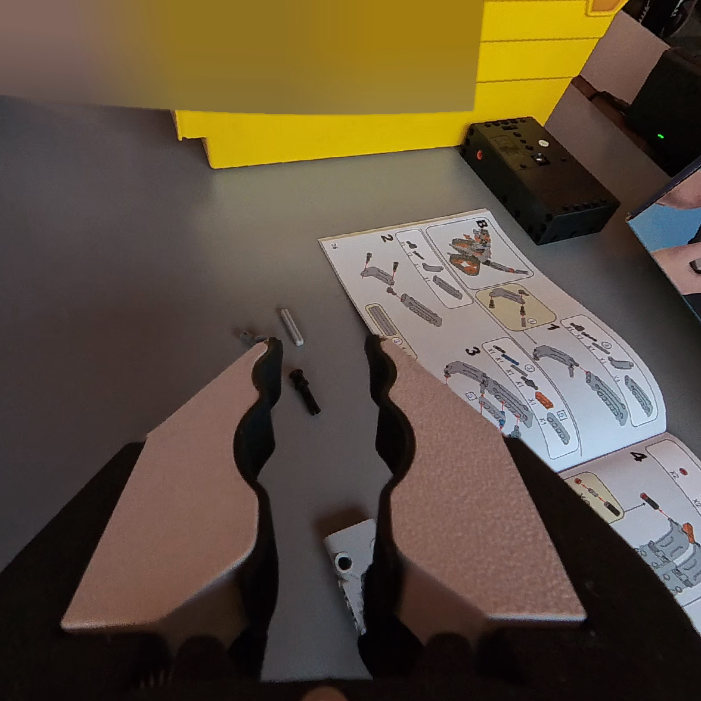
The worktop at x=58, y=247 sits 0.268 metres from the camera.
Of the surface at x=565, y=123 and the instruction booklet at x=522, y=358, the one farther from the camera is the surface at x=565, y=123.
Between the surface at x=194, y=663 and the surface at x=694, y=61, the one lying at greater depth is the surface at x=694, y=61.
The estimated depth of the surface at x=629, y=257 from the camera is 0.339 metres.
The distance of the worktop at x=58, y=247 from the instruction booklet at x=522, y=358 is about 0.261 metres.
